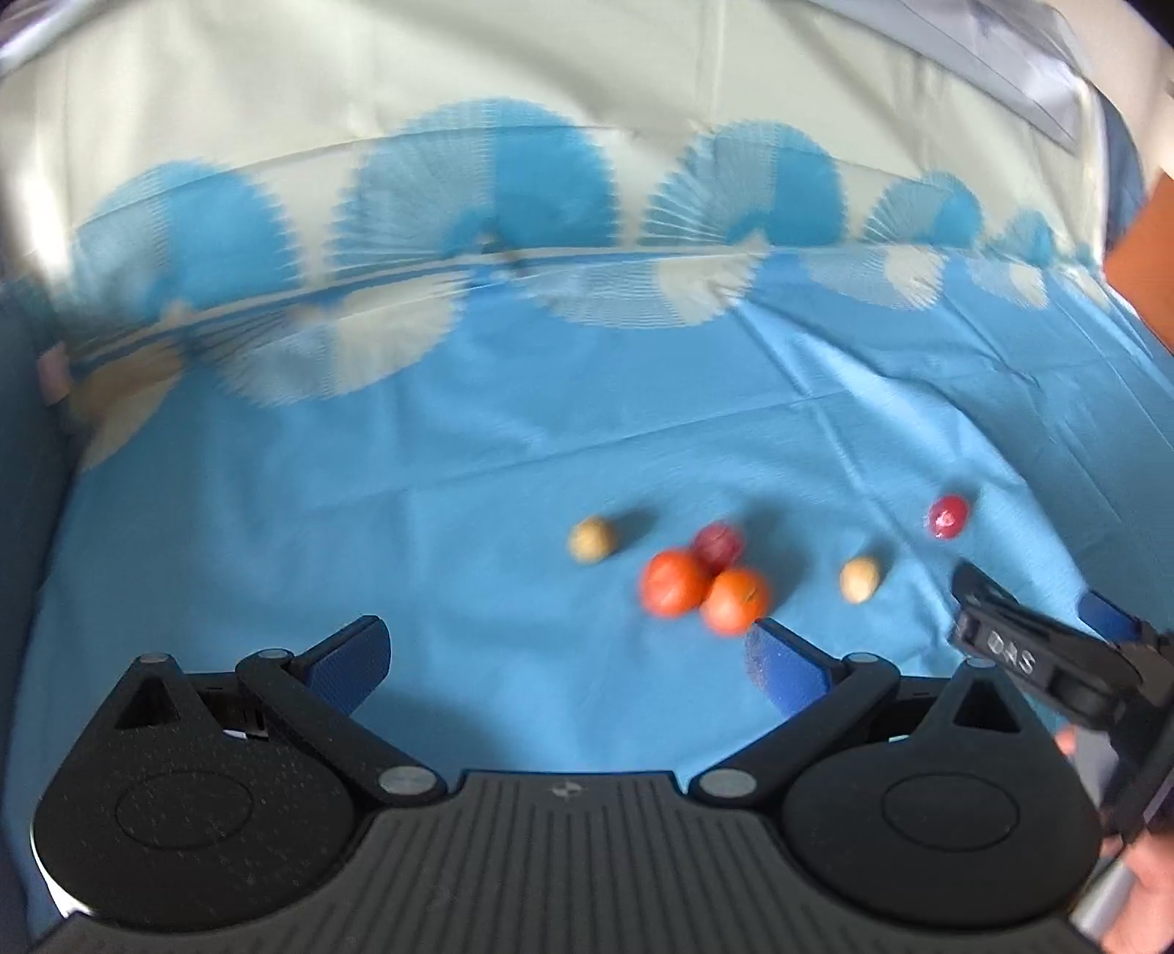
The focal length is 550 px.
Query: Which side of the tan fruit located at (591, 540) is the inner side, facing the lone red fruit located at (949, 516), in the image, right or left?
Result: Right
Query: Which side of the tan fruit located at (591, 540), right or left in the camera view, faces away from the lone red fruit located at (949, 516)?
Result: Left
